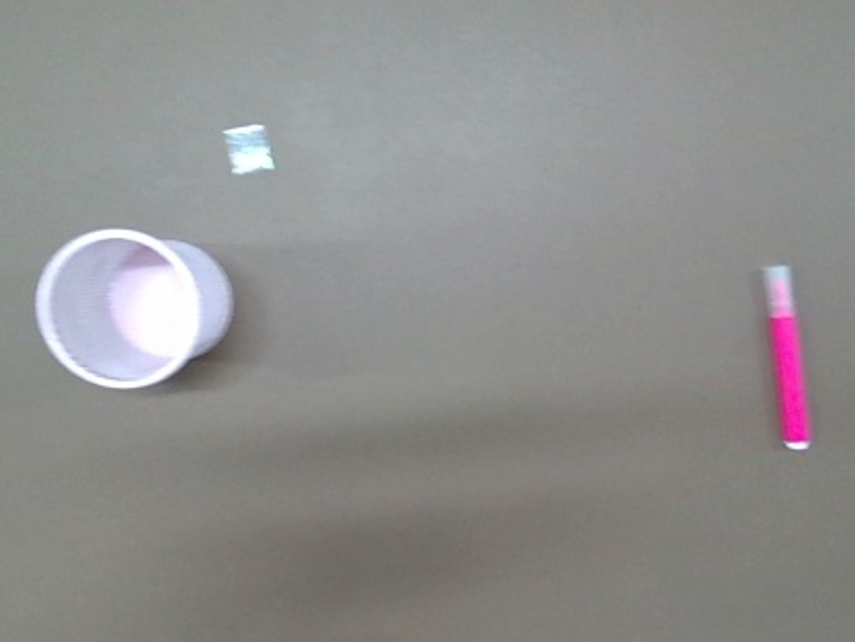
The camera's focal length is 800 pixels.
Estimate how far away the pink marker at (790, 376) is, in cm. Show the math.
Actual span ~ 12.9 cm
Endpoints: (777, 268), (799, 447)
Span in the image = sqrt((799 - 777)**2 + (447 - 268)**2) = 180 px
Depth = focal length * actual span / span in the image = 800 * 12.9 / 180 = 57.3 cm
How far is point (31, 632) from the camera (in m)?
0.58
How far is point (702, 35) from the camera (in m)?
0.53
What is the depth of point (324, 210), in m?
0.54
